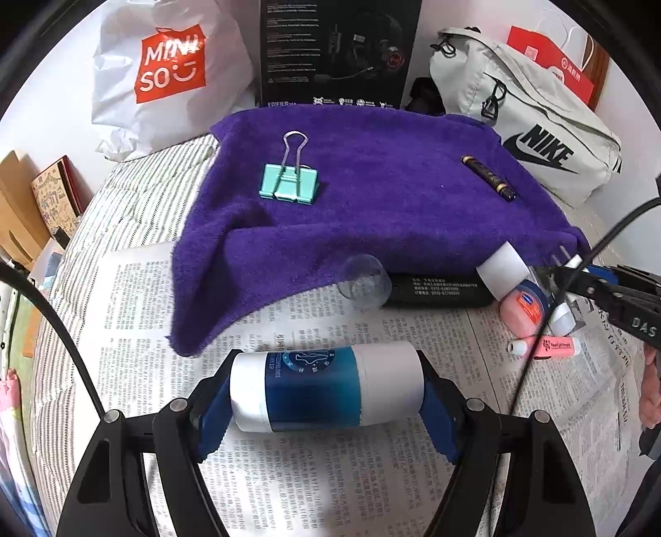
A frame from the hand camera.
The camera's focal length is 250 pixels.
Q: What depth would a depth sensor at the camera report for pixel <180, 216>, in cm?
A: 18.4 cm
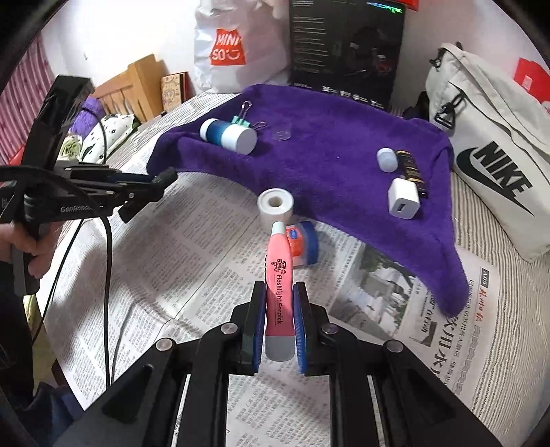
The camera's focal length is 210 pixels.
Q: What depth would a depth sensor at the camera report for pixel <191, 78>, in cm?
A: 58.7 cm
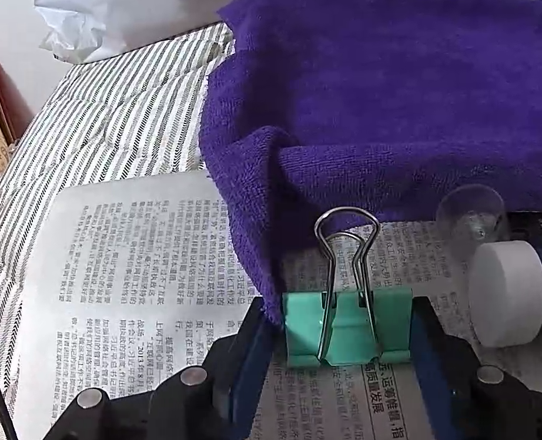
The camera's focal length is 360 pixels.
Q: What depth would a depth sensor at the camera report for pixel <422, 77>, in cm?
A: 19.8 cm
